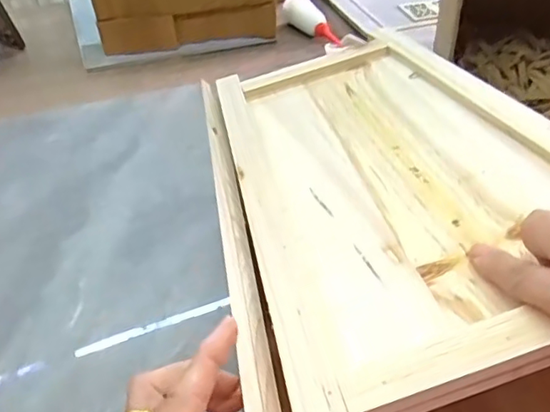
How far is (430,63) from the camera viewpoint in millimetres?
549

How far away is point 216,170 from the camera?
47.2 centimetres

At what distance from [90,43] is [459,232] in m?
1.00

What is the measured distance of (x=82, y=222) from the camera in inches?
30.43

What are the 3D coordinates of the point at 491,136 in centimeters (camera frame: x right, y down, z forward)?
(16.7, -5.3, 43.2)

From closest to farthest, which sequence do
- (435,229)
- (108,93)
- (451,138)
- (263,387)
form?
1. (263,387)
2. (435,229)
3. (451,138)
4. (108,93)

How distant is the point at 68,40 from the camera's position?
1186mm

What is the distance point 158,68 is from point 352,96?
2.243 feet

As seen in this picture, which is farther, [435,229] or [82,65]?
[82,65]

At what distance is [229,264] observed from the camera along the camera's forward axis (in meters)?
0.37

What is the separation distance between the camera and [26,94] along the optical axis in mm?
1062

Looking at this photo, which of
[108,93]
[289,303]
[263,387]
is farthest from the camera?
[108,93]

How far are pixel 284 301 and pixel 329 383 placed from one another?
0.07 metres

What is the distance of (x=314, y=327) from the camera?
0.31 m

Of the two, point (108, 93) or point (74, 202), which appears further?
point (108, 93)

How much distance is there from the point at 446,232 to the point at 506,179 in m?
0.06

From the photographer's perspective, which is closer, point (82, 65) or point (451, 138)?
point (451, 138)

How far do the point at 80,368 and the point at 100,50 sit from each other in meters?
0.75

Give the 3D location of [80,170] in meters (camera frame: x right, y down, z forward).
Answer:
(-0.284, -0.052, 0.849)

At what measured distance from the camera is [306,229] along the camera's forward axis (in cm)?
39.2

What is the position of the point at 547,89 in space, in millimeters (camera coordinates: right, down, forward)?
(415, -177, 854)

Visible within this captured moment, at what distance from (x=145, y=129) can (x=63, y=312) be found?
14.35 inches

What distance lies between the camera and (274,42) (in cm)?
121.6
